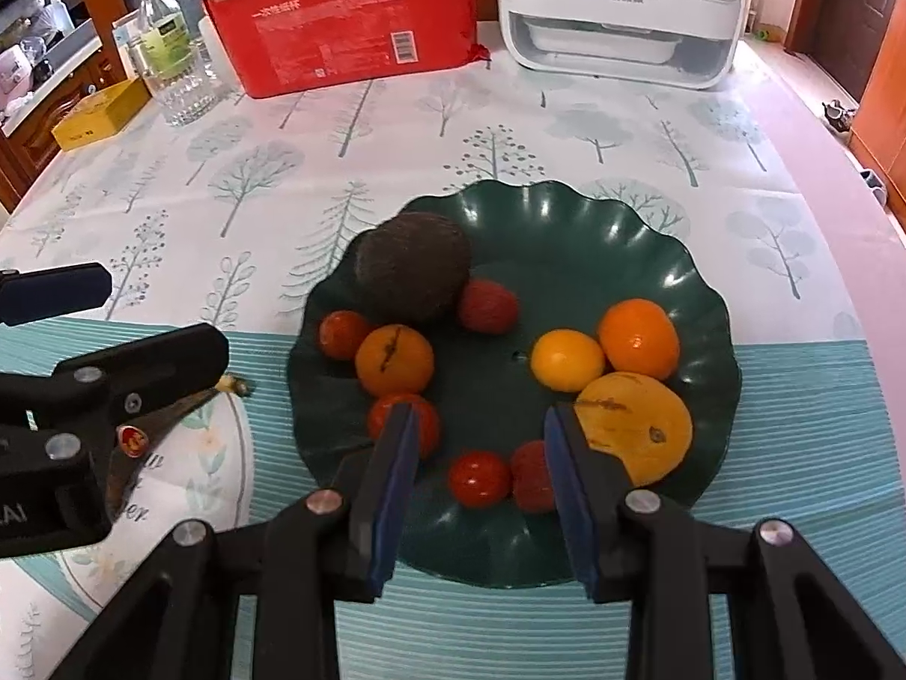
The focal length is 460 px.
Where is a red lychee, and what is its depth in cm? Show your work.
Pixel: (489, 306)
Endpoints: (460, 301), (518, 313)
Size in the image = √((518 - 460)² + (313 - 301)²) = 59 px
Physical size ≈ 3.1 cm
Depth = focal length · physical size / size in the image = 460 · 3.1 / 59 = 24.2 cm
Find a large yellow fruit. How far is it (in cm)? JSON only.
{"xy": [637, 425], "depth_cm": 17.3}
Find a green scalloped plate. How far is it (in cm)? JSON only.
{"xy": [667, 260], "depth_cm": 26.1}
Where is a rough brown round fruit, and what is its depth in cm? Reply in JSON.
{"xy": [412, 267], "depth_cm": 22.8}
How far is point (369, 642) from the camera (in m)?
0.166
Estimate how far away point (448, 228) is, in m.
0.244
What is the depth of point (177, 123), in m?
0.466
